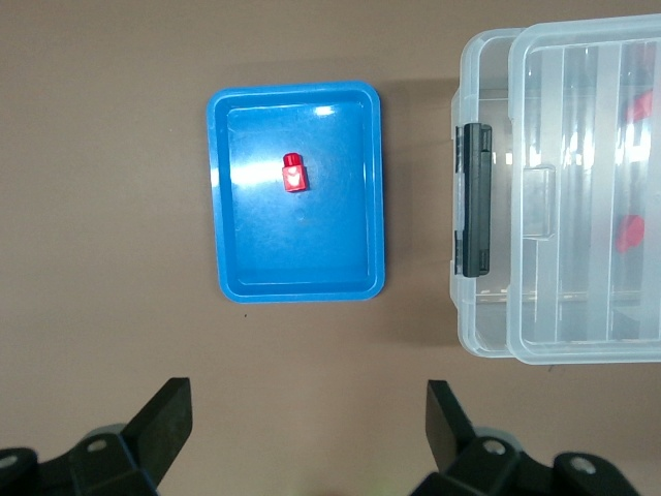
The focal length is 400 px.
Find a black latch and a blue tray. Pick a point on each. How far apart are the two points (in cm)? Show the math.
Black latch: pixel (477, 203), depth ≈ 46.5 cm
Blue tray: pixel (232, 258), depth ≈ 65.8 cm
Gap in the image plane ≈ 34.0 cm
Depth gap = 65.8 - 46.5 = 19.3 cm
Straight-line distance = √(gap in the image plane² + depth gap²) = √(34.0² + 19.3²) = 39.1 cm
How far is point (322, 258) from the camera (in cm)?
65.8
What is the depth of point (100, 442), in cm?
10.5
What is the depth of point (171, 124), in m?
0.637
